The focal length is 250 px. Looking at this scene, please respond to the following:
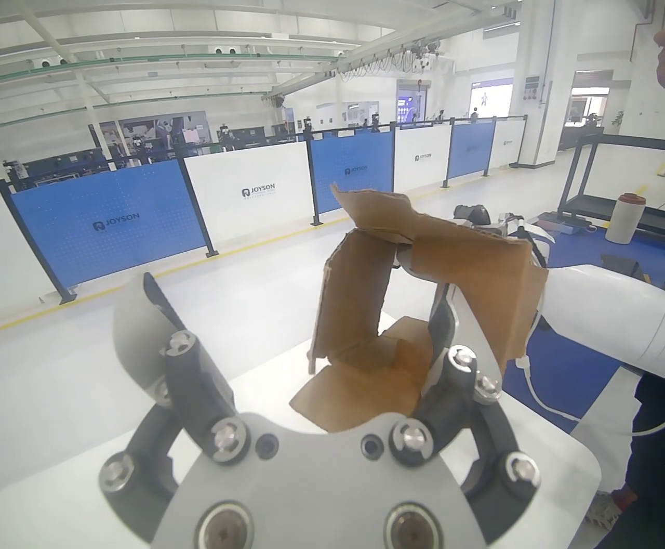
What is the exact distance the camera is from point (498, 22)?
13.233 ft

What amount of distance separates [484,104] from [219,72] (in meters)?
5.741

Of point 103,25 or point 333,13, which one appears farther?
point 333,13

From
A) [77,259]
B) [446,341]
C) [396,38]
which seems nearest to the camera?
[446,341]

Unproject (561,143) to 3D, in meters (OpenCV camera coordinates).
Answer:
(5.338, -2.942, 5.145)

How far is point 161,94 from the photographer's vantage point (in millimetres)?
4551

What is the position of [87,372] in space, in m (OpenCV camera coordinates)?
(-1.590, 0.658, 1.572)

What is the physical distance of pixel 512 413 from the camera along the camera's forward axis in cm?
46.4

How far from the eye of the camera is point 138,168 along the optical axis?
2.313m

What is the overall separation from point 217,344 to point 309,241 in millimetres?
1812

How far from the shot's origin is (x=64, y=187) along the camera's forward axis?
2068 mm

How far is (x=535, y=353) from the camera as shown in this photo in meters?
0.559

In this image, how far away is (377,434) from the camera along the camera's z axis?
0.060m

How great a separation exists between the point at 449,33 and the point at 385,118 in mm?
1931

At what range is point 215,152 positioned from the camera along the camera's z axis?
2700 mm

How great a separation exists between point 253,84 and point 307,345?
6.298m

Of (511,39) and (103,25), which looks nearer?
(103,25)

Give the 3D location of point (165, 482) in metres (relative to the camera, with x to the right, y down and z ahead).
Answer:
(-0.044, 0.058, 0.065)

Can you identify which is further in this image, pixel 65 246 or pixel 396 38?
pixel 396 38

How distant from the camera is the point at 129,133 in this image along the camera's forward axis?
14.730 feet

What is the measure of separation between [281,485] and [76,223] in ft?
10.589

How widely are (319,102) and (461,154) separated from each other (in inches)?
135.82

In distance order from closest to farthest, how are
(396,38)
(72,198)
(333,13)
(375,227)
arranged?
(375,227), (72,198), (333,13), (396,38)
